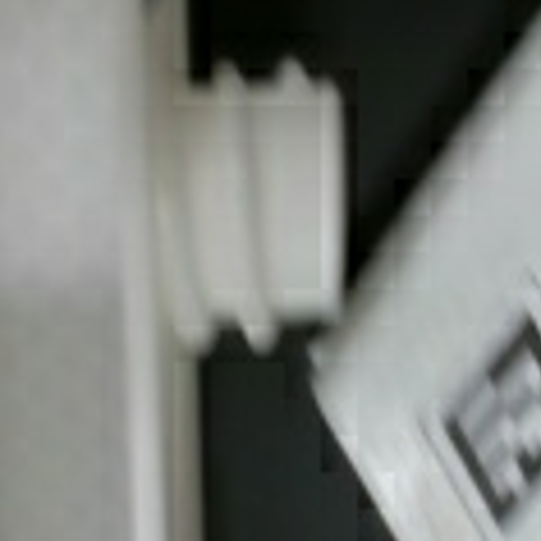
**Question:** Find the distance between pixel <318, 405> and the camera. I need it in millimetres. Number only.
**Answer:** 157

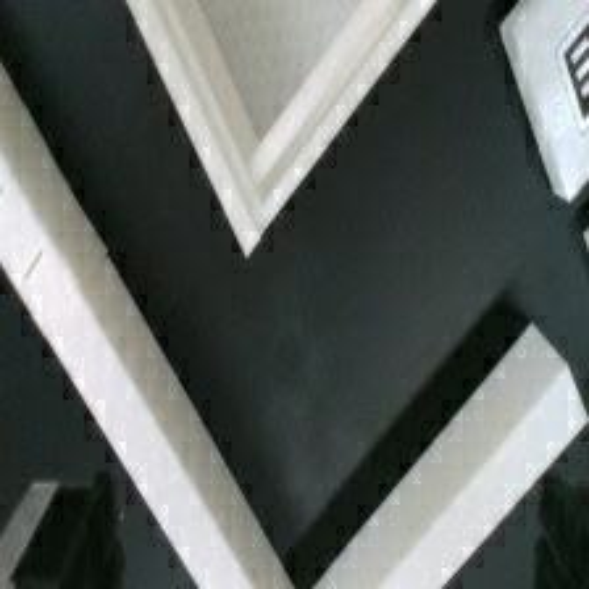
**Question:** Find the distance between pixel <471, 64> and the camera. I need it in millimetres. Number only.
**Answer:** 192

